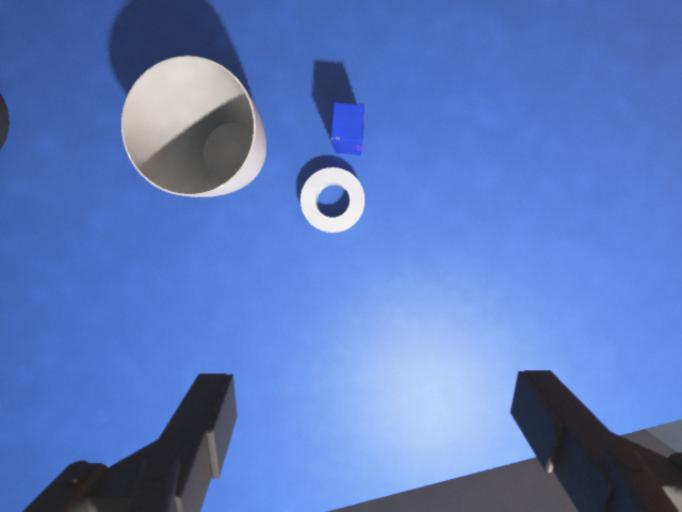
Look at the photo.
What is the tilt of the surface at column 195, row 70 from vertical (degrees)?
4

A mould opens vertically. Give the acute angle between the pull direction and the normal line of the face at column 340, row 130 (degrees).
0

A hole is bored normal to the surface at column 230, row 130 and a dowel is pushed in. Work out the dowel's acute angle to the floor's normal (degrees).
0

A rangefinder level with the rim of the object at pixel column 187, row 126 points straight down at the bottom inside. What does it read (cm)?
10.1

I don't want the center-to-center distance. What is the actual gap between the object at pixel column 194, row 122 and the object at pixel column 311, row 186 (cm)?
4.1

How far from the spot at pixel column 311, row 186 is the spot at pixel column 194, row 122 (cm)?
12.0

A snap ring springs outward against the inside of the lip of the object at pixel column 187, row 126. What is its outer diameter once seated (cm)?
9.5

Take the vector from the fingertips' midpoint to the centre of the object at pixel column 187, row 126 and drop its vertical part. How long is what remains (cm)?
17.4

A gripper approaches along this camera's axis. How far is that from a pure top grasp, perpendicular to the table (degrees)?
5

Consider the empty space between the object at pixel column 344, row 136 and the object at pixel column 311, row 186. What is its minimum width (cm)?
1.6

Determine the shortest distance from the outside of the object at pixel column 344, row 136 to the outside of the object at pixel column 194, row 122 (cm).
5.3

